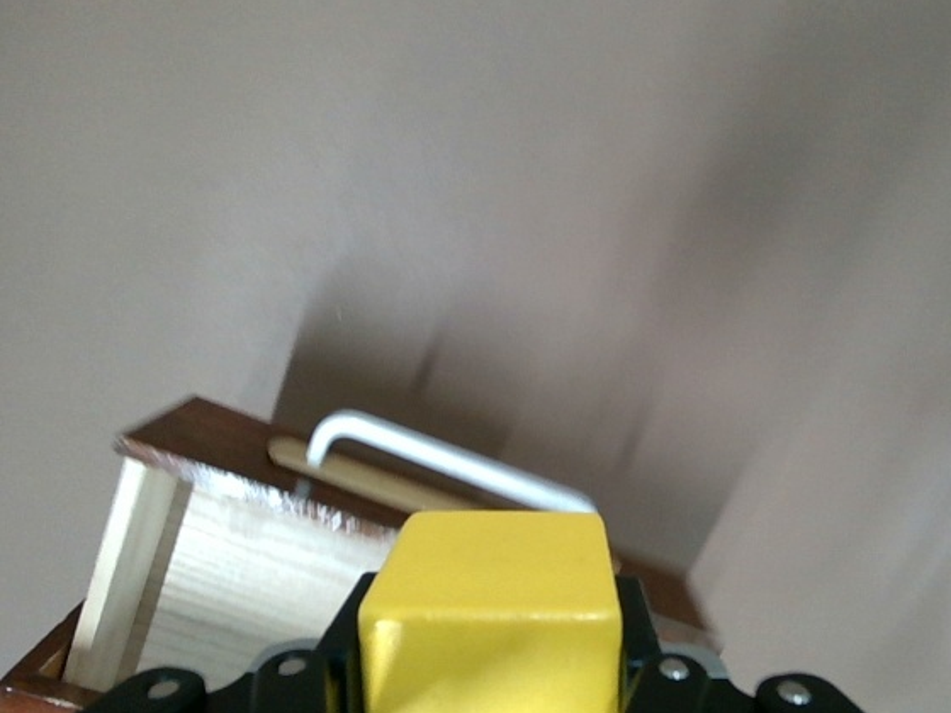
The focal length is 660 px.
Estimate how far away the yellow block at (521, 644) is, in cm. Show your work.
Real size ≈ 4.8 cm
Endpoints: (362, 644), (620, 644)
Apparent size = 620 − 362 = 258 px
Depth = focal length × real size ÷ apparent size = 660 × 4.8 ÷ 258 = 12.3 cm
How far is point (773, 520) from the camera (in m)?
0.54
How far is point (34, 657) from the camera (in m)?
0.35
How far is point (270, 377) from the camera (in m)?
0.50
